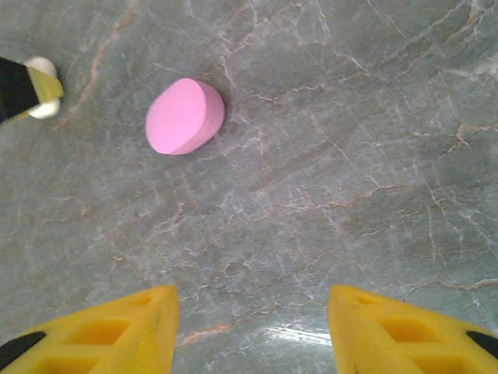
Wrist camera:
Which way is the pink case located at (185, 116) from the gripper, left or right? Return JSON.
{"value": "left"}
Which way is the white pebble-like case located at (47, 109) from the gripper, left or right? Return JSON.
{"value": "left"}
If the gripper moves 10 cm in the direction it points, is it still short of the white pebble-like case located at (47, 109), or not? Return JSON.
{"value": true}
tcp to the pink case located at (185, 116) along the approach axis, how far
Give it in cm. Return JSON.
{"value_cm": 12.9}
